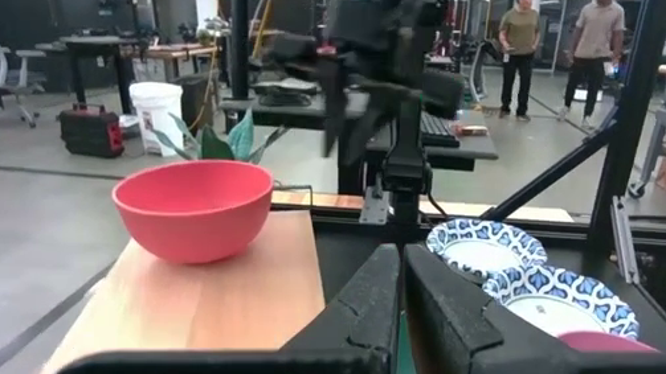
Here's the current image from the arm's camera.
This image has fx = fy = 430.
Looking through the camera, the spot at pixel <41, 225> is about 276.1 cm away.
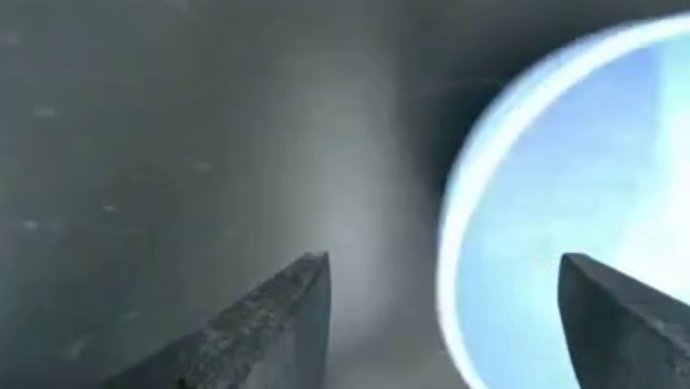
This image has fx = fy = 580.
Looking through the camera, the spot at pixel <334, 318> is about 26.2 cm away.
